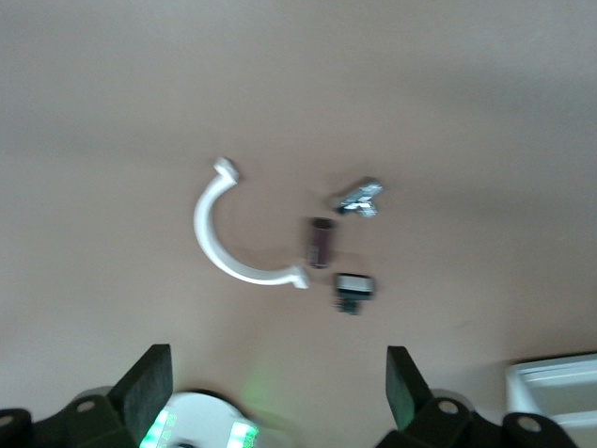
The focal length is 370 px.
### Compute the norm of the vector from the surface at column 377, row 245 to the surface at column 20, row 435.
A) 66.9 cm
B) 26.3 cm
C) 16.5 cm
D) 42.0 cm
D

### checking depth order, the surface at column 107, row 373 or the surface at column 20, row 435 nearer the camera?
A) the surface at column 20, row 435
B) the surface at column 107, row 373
A

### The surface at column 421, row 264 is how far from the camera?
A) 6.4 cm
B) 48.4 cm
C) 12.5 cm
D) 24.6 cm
B

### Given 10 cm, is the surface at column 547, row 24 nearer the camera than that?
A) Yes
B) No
B

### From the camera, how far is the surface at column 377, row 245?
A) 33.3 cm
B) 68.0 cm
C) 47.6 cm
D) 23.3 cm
C

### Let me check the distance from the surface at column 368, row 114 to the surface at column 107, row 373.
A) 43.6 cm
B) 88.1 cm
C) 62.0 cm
C

